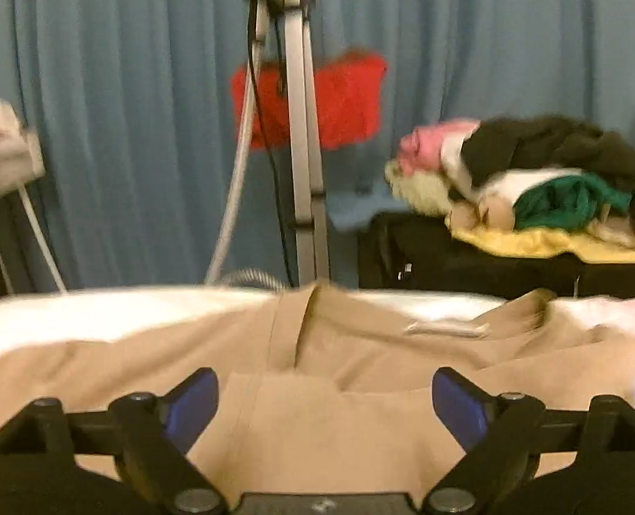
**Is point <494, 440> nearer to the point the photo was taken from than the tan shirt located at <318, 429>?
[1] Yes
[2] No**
1

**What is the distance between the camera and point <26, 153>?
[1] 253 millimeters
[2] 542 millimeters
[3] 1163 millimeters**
3

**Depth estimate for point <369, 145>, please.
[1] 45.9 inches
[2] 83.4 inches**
1

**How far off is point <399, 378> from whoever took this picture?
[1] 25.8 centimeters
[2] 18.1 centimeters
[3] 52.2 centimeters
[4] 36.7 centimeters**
1

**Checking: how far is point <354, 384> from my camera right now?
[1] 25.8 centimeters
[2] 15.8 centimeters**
1

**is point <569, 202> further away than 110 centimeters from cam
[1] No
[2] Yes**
1

